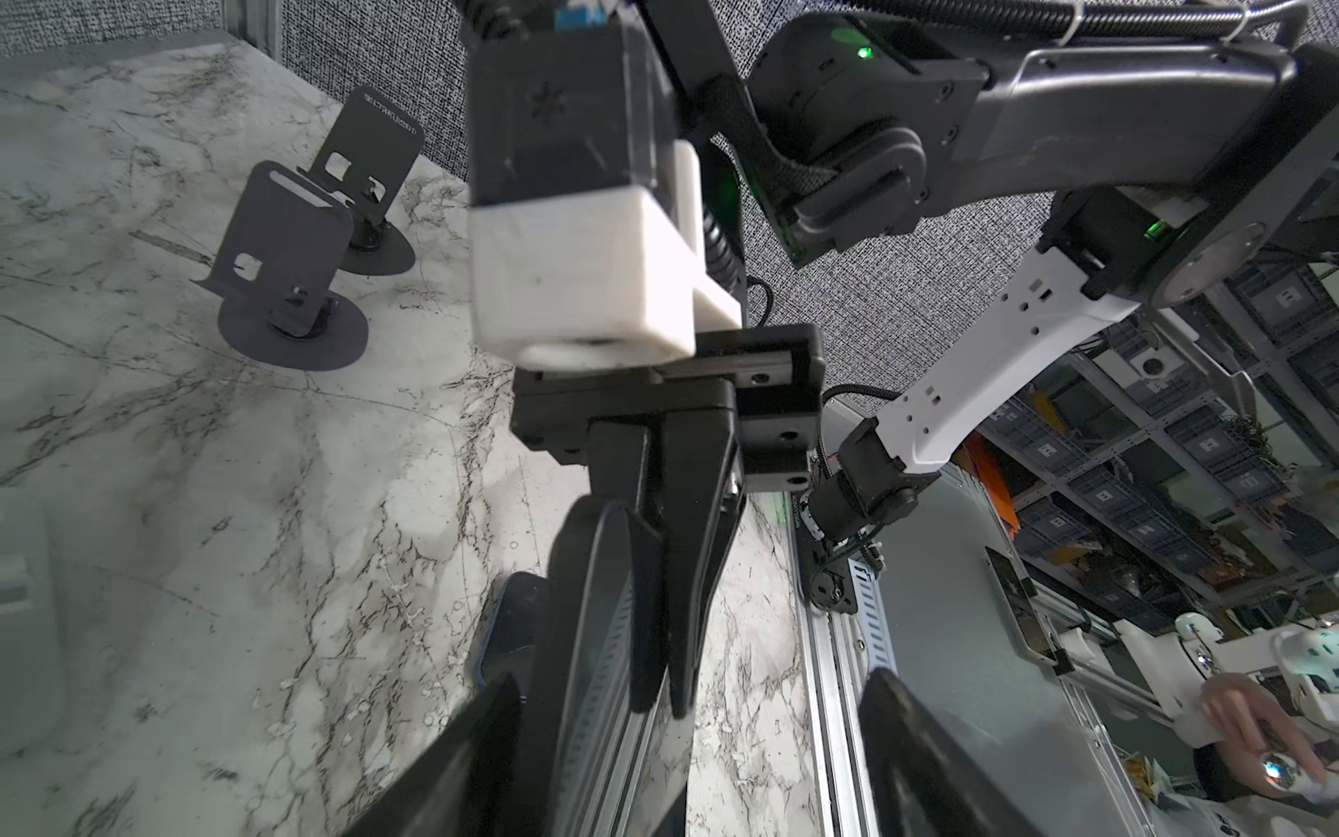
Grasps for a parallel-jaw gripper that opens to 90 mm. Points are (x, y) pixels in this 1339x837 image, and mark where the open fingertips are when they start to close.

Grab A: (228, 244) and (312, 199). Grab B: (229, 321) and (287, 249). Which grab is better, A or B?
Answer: A

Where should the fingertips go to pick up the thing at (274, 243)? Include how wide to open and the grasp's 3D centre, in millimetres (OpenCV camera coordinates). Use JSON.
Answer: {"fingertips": [[229, 197], [355, 273]], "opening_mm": 74, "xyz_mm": [-246, -113, 292]}

